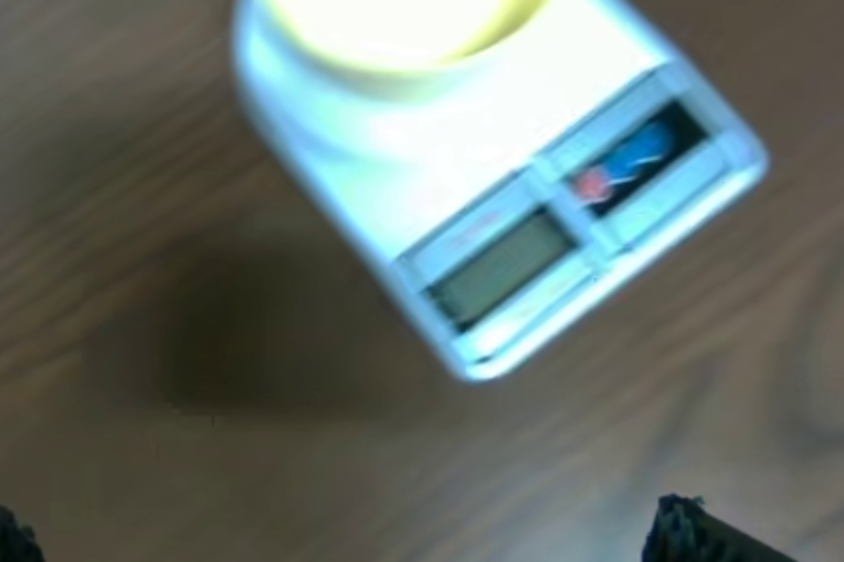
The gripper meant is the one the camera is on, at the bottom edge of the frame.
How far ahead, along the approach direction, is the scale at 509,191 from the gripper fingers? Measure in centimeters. 19.5 centimeters
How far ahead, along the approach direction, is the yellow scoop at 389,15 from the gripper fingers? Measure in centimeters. 22.7 centimeters
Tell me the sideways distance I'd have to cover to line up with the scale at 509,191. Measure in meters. 0.069 meters right
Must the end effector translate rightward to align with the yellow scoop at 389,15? yes
